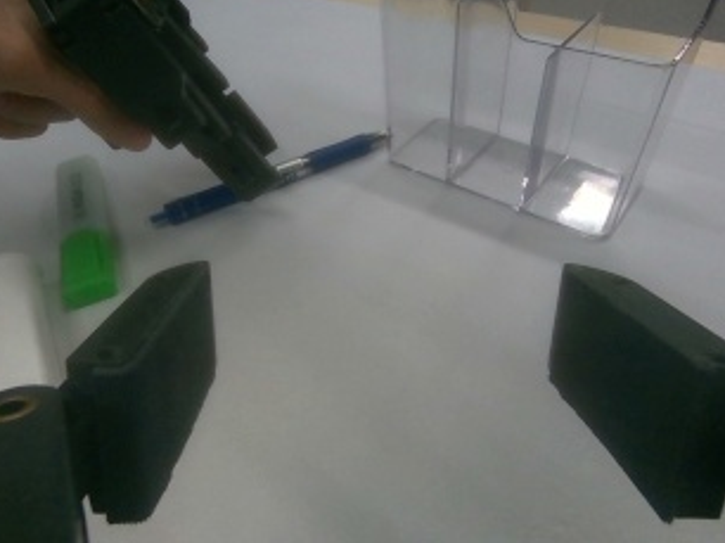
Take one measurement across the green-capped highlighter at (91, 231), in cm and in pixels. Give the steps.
Real size ~ 2.4 cm
Edge pixels: (63, 232), (113, 231)
Apparent size = sqrt((113 - 63)**2 + (232 - 231)**2) = 50 px
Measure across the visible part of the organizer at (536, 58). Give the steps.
Real size ~ 12.9 cm
Edge pixels: (387, 105), (669, 105)
Apparent size = 669 - 387 = 282 px
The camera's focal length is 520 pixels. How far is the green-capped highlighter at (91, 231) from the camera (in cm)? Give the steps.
Distance = focal length * real size / apparent size = 520 * 2.4 / 50 = 25.0 cm
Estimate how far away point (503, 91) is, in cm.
22.5
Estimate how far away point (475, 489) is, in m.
0.170
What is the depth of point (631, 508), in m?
0.161
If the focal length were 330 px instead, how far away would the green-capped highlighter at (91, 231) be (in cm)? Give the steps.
Distance = focal length * real size / apparent size = 330 * 2.4 / 50 = 15.8 cm
